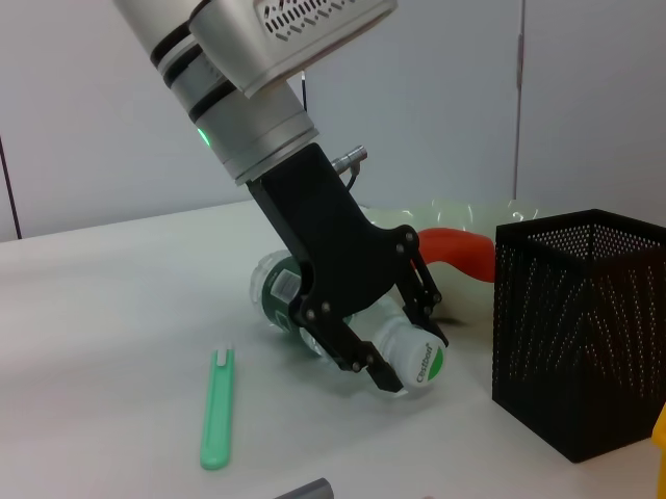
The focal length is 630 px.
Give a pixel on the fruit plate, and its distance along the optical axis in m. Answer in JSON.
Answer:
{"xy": [474, 211], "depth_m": 0.617}

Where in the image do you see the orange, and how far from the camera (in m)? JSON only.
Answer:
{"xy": [458, 251], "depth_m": 0.469}

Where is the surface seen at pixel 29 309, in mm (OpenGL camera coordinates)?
(-271, -51, -555)

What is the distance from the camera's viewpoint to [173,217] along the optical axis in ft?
2.77

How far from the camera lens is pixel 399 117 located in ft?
2.47

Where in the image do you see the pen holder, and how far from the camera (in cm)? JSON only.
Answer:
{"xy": [572, 313], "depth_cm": 30.7}

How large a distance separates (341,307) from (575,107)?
333 mm

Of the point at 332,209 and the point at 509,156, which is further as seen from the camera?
the point at 509,156

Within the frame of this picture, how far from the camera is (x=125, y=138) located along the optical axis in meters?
0.82

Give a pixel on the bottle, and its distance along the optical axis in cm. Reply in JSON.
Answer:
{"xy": [273, 296], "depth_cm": 44.4}

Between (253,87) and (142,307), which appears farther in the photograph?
(142,307)

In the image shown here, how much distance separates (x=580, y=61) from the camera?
538mm

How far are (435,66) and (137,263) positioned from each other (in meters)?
0.38

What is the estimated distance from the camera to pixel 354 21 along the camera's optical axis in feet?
0.95

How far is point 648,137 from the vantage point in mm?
502

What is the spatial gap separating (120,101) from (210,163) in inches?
5.59

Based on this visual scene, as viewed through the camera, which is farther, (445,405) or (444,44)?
(444,44)

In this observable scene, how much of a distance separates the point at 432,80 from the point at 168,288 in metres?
0.36

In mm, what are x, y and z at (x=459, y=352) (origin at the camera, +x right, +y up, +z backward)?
(84, -72, -445)

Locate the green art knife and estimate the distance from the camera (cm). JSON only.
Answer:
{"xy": [216, 406], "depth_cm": 37.6}

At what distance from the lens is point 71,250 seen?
28.31 inches

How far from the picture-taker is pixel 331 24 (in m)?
0.29
